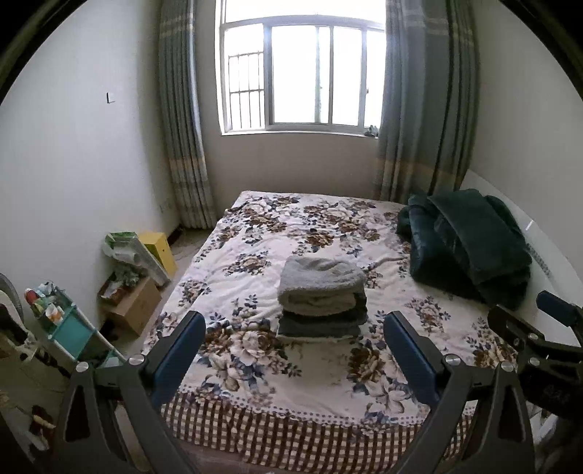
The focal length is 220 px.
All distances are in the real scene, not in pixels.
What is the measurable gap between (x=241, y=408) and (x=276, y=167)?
191.4cm

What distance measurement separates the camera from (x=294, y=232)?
143.4 centimetres

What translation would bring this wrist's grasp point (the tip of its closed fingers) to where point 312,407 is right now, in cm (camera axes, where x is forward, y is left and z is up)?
(47.3, -6.5, -49.7)

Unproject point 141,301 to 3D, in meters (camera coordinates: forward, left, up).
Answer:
(1.349, 1.126, -0.399)

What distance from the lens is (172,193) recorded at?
2.131 m

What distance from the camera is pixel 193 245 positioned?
2.181m

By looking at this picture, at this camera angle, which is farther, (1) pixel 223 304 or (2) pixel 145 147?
(2) pixel 145 147

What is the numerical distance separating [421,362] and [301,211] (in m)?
1.597

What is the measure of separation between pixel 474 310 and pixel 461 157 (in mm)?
1460

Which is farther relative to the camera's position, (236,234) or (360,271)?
(236,234)

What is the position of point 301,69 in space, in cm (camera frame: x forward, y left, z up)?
(153.8, -7.7, 160.4)

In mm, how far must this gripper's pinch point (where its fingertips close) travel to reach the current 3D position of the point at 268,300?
887

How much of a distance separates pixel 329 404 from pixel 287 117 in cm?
217.1

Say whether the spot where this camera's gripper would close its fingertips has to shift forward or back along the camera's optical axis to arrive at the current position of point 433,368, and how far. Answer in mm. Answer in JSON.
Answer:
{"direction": "back", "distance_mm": 57}

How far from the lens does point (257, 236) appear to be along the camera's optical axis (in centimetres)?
139.6

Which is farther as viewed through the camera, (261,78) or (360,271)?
(261,78)

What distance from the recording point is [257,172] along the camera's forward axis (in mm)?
2055

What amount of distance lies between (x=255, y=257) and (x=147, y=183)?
4.672ft

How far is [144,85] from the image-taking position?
4.164 ft

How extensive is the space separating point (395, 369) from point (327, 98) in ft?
6.697

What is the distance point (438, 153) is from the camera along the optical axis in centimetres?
156.1

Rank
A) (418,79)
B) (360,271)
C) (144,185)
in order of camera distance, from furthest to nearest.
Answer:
1. (144,185)
2. (418,79)
3. (360,271)

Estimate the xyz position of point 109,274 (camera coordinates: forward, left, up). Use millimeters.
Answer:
(1315, 1456, -206)

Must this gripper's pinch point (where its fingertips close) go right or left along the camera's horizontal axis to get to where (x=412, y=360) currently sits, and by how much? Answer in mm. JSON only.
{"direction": "right", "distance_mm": 59}

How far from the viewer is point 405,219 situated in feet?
4.441

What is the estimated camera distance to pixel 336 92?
162.9 centimetres

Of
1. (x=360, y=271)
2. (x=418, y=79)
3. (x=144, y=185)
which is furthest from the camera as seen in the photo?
(x=144, y=185)
